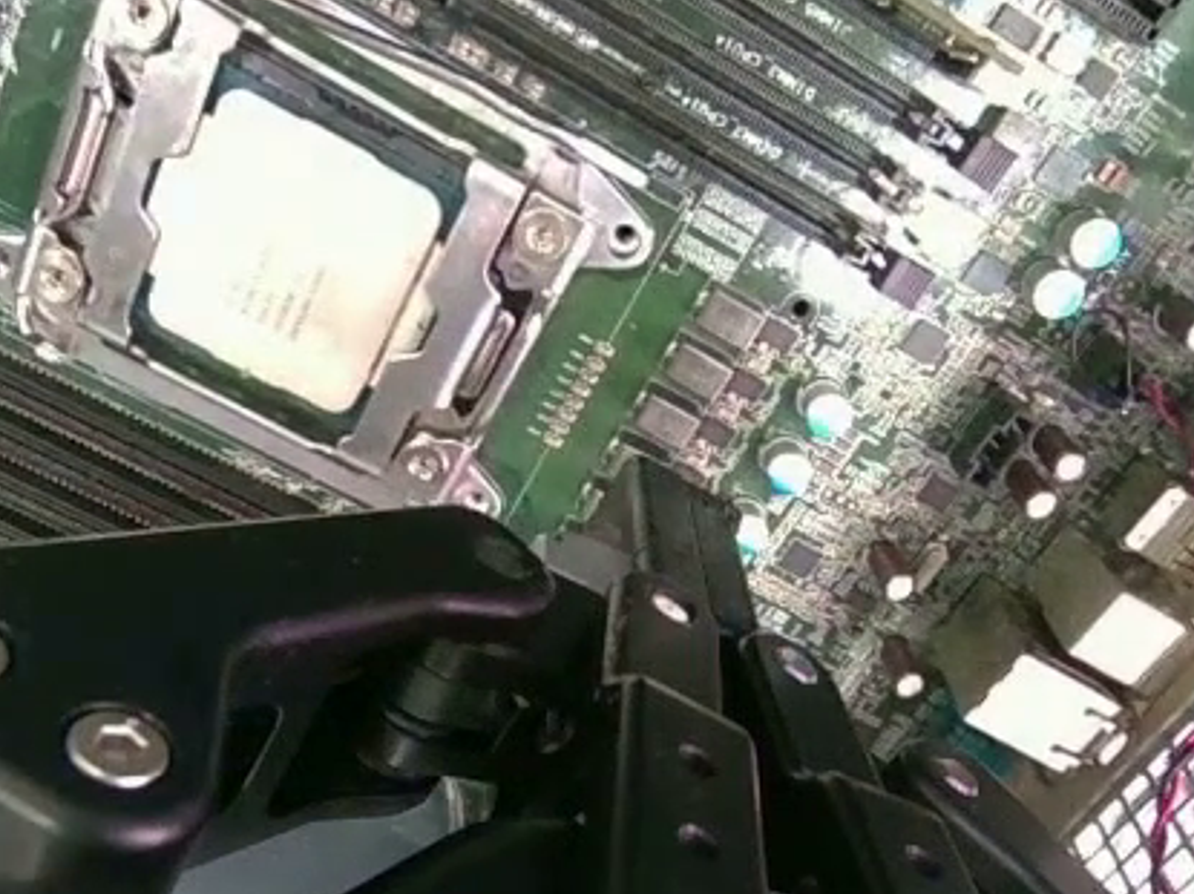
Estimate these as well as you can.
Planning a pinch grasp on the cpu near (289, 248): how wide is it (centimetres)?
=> I'd estimate 4.4 centimetres.
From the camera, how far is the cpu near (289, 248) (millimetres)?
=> Somewhere near 189 millimetres.
